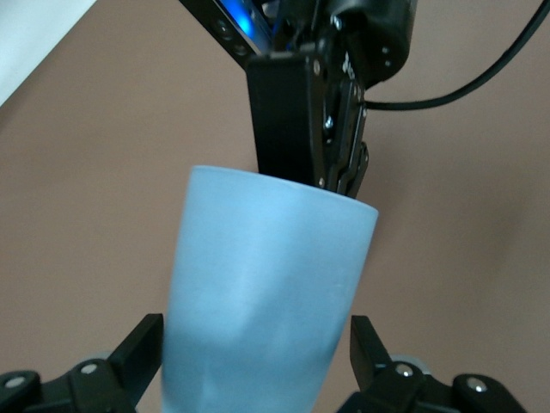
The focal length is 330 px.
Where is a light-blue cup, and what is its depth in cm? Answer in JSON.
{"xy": [271, 249], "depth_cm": 11.7}
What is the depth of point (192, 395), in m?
0.127
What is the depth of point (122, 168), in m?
0.438
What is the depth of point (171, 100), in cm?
46.0
